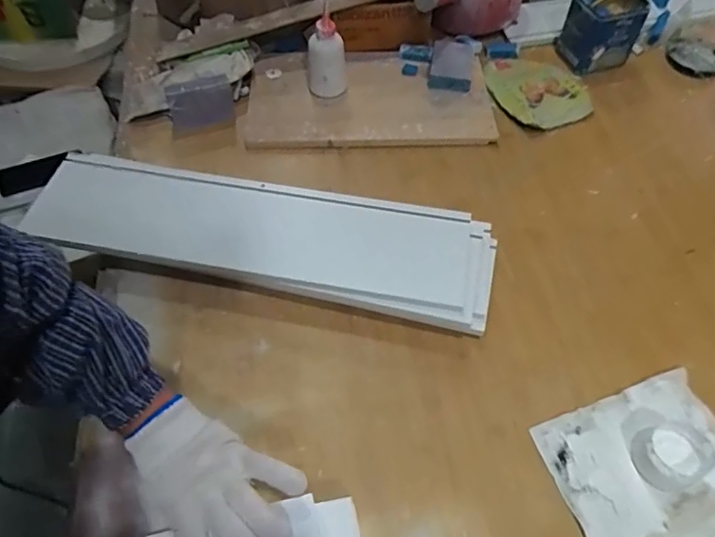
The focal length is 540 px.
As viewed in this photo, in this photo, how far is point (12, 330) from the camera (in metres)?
0.396

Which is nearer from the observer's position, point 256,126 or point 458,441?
point 458,441

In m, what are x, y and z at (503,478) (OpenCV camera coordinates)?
(0.156, 0.225, 0.582)

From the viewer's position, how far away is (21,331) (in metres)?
0.400

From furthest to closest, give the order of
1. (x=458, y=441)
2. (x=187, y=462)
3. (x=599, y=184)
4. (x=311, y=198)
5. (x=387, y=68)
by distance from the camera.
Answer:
(x=387, y=68) > (x=599, y=184) > (x=311, y=198) > (x=458, y=441) > (x=187, y=462)

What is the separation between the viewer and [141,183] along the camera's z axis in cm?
74.8

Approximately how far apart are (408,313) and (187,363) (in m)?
0.270

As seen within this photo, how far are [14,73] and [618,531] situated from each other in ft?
5.273

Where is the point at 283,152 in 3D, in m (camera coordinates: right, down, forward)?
(-0.118, -0.186, 0.872)

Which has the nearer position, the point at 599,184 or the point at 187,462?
the point at 187,462

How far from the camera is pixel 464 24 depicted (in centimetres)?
99.4

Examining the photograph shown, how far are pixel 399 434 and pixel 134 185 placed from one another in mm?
484

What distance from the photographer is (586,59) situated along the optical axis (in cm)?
95.3

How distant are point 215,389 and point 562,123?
69.5cm

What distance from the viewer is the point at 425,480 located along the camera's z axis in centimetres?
58.2

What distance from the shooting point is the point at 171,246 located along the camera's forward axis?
0.730 m

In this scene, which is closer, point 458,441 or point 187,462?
point 187,462

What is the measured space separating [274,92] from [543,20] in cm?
54.4

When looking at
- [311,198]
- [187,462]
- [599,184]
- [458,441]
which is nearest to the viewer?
[187,462]

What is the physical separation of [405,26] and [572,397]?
27.24 inches

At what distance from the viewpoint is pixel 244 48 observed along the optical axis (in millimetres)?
934

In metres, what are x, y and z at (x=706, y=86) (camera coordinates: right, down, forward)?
(0.627, -0.327, 0.978)

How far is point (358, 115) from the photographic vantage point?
0.888 m
